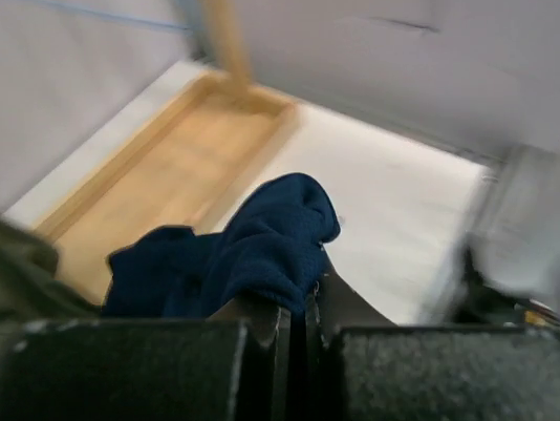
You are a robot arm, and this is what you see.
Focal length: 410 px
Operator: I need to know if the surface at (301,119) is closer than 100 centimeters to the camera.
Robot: yes
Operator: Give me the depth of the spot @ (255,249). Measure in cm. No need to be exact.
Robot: 11 centimeters
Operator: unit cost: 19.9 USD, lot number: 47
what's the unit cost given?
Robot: 19.9 USD
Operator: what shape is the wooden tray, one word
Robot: Rectangular
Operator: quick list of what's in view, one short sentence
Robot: A navy cloth in the gripper, a wooden tray, a white surface, a dark olive cloth-like thing on the left and some blurry dark items on the right.
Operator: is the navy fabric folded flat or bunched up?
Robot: bunched up
